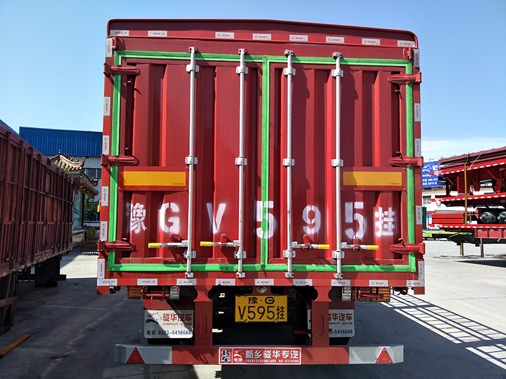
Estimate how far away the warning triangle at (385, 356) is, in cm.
289.0
